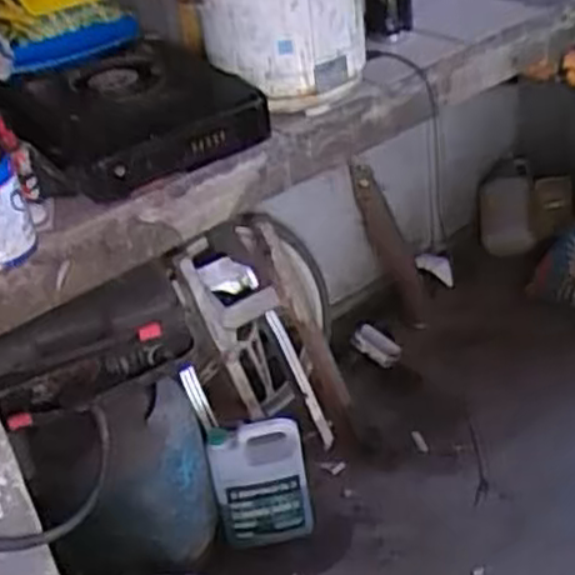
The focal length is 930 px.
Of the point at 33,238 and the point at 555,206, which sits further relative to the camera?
the point at 555,206

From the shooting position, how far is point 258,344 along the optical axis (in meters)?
2.059

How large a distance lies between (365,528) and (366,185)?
2.510 ft

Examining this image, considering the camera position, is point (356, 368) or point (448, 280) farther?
point (448, 280)

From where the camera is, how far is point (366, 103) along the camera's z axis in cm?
137.4

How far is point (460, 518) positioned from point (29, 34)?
1.214m

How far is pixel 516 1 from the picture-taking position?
1728mm

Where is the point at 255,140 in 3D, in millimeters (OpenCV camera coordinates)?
(-41, -194, 1251)

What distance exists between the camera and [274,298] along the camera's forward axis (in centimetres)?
193.6

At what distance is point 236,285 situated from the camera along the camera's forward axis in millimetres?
1937

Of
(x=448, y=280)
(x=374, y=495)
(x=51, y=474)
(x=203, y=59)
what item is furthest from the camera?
(x=448, y=280)

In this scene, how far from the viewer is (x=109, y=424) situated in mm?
1584

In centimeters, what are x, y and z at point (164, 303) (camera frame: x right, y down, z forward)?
(-18.5, 2.4, 142.3)

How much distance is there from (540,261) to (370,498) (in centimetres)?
75.1

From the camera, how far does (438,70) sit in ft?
4.723

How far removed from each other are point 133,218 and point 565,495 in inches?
44.66

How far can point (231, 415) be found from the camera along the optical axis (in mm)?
1924

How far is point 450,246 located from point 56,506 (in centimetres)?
128.6

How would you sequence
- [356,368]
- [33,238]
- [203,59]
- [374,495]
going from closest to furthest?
[33,238]
[203,59]
[374,495]
[356,368]

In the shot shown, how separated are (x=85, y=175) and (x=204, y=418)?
0.781 meters

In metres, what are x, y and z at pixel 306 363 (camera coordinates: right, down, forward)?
(0.043, 0.166, 2.047)

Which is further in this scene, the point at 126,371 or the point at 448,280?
the point at 448,280

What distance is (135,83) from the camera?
1.302 m
